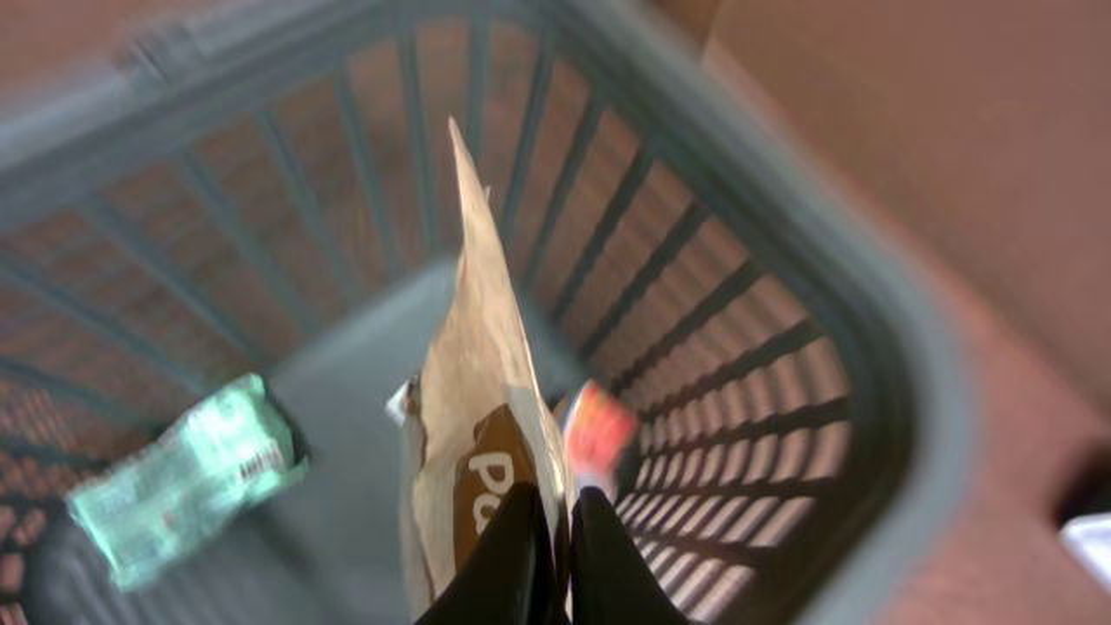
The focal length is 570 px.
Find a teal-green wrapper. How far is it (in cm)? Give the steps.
Pixel: (167, 497)
Endpoints: (159, 439), (221, 529)
Size in pixels = sqrt((221 - 159)**2 + (529 - 439)**2) = 109 px
Physical size ~ 6.8 cm
Distance = focal length * physical size / size in pixels = 570 * 6.8 / 109 = 35.6 cm
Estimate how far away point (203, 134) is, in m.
0.23
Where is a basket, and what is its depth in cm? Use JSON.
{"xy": [230, 217], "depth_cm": 26.5}
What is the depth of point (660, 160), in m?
0.25
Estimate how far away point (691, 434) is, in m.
0.34
